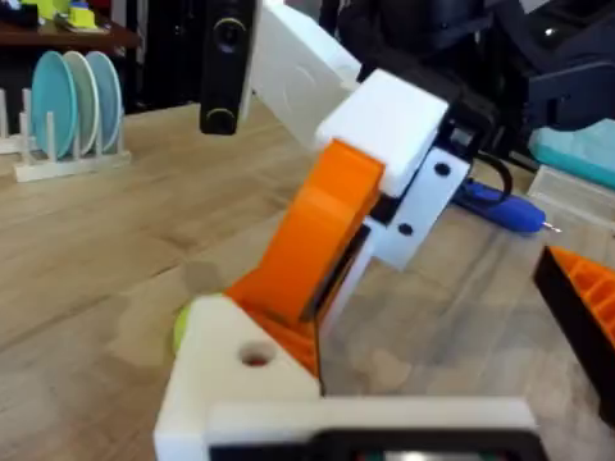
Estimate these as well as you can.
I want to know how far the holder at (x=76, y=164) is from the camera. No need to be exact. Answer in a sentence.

The estimated depth of the holder at (x=76, y=164) from the camera is 54 centimetres.

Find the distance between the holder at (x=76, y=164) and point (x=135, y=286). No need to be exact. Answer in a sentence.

The vector from the holder at (x=76, y=164) to point (x=135, y=286) has a length of 21 centimetres.

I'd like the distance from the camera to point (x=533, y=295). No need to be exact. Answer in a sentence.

Looking through the camera, point (x=533, y=295) is about 54 centimetres away.

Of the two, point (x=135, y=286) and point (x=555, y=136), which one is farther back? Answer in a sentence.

Out of point (x=135, y=286) and point (x=555, y=136), the one further from the camera is point (x=555, y=136).

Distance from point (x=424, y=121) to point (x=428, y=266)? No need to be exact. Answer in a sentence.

The distance separating point (x=428, y=266) and point (x=424, y=121) is roughly 40 centimetres.

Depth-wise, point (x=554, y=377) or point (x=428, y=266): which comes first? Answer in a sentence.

Weighing point (x=554, y=377) against point (x=428, y=266) for camera distance, the nearer is point (x=554, y=377).

